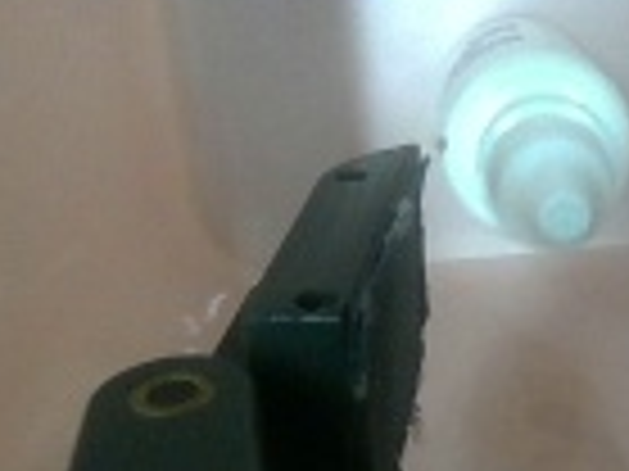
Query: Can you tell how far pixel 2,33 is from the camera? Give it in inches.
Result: approx. 8.0 in
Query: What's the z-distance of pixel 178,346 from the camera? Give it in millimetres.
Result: approx. 226 mm
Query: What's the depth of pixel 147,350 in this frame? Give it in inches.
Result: approx. 9.0 in
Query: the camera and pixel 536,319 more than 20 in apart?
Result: no
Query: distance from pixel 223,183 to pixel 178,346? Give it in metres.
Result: approx. 0.040 m
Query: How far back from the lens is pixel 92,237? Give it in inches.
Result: approx. 8.6 in
